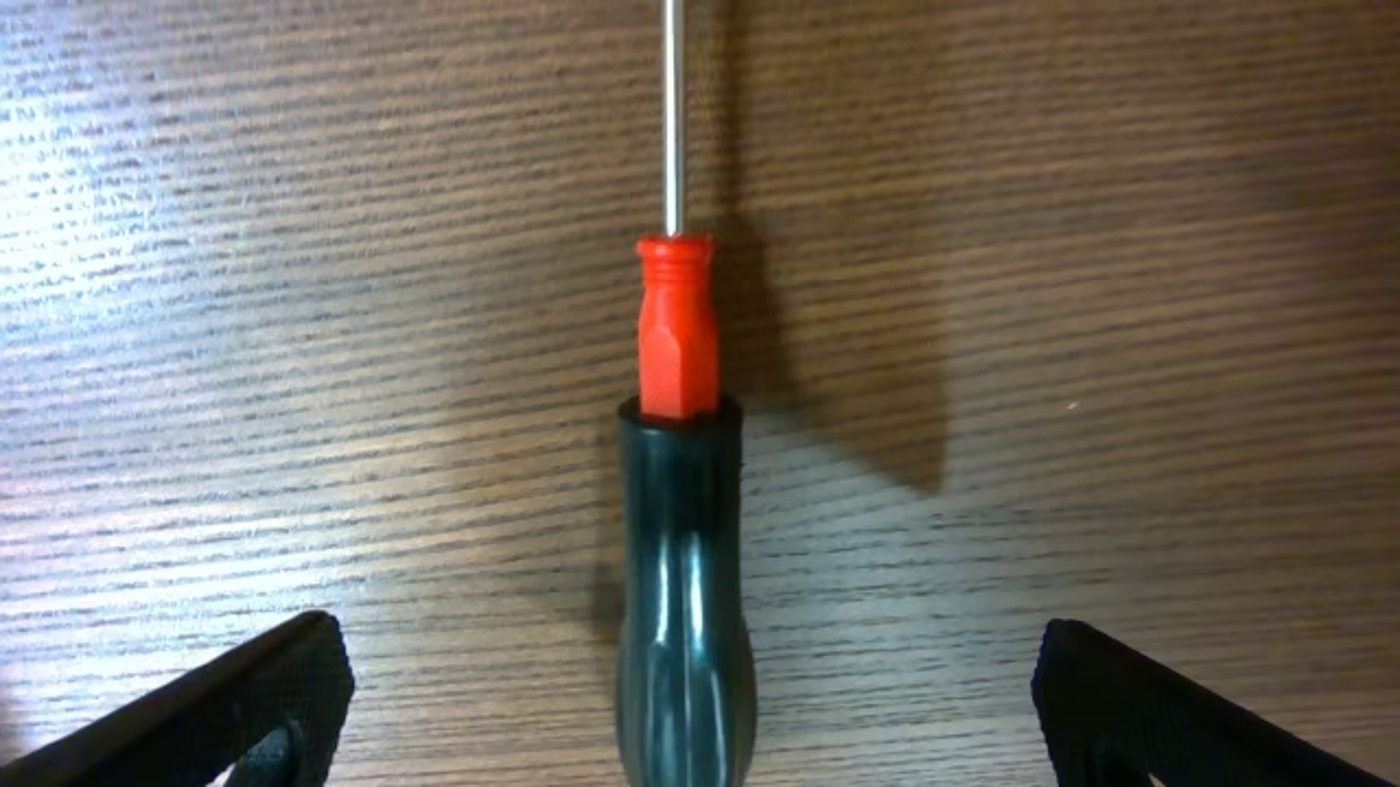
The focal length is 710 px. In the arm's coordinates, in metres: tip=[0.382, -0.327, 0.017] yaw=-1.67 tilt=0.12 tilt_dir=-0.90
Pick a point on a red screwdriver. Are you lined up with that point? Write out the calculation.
Red screwdriver: at (687, 698)
Going straight down, the gripper lands at: (687, 612)
Gap right in the picture: about 0.000 m
Gap up in the picture: about -0.015 m
Picture right, in the arm's axes = (cos(yaw), sin(yaw)) = (cos(-1.67), sin(-1.67)) = (-0.099, -0.995)
Picture up, in the arm's axes = (-sin(yaw), cos(yaw)) = (0.995, -0.099)
Move = gap right * picture right + gap up * picture up = 0.000 * (-0.099, -0.995) + (-0.015) * (0.995, -0.099) = (-0.015, 0.001) m
New position = tip + move = (0.382, -0.327) + (-0.015, 0.001) = (0.367, -0.326) m
Distance to move = sqrt((-0.015)^2 + 0.001^2) = 0.015 m
Lined up (within 0.02 m)? 0.015 < 0.02, so yes
